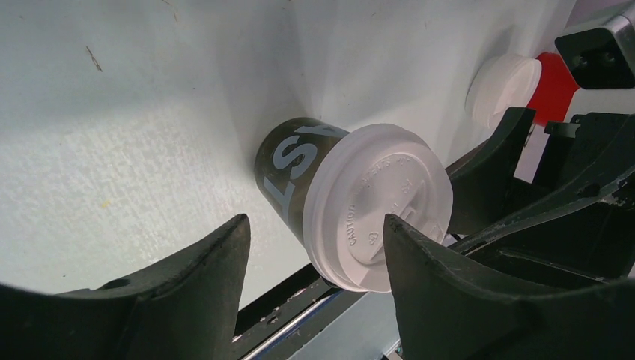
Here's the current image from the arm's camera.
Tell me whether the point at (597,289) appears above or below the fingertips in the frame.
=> Below.
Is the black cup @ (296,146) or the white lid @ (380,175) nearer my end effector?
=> The white lid.
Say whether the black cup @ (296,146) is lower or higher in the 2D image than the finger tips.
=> Higher.
